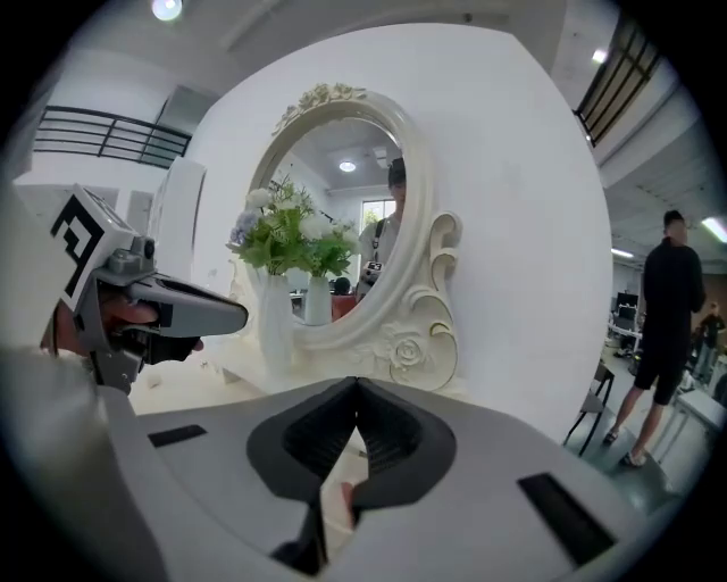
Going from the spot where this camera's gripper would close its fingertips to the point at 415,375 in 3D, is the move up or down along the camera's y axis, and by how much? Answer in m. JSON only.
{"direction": "down", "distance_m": 0.093}

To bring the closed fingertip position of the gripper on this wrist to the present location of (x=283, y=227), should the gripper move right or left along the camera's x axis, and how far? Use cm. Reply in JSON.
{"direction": "left", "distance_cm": 12.0}

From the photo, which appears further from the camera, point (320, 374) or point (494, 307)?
point (320, 374)

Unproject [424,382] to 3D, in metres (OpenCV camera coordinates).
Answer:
(0.113, 0.158, 0.273)

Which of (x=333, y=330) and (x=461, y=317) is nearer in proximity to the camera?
(x=461, y=317)

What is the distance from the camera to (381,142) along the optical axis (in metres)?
0.31

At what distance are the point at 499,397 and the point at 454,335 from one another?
0.17 meters

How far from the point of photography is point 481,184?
23.9 cm

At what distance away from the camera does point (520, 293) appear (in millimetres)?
228

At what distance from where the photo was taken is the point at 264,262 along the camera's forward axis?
0.995 ft

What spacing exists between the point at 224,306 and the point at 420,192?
0.31 meters

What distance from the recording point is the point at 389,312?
290 mm

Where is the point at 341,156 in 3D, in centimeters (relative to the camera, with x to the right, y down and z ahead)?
(-4.7, -34.1, 35.9)

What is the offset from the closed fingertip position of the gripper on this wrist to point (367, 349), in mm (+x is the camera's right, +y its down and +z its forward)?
(21, 55, 212)

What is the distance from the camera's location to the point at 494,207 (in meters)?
0.24

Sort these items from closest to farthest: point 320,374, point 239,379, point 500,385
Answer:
point 500,385
point 320,374
point 239,379

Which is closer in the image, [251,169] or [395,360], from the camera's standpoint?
[395,360]

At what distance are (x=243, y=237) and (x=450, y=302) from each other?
392 mm

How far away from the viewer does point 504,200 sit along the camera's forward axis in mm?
229

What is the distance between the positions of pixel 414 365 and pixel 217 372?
1.662 ft

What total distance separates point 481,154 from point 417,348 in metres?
0.38

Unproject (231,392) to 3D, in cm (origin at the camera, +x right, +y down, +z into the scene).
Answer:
(-33.6, 25.9, 34.7)

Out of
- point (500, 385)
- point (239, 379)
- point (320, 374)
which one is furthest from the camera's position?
point (239, 379)

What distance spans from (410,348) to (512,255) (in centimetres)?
23.7

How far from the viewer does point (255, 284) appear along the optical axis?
0.43 m

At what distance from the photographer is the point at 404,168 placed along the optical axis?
266 millimetres

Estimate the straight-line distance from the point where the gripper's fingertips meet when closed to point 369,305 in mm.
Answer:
194
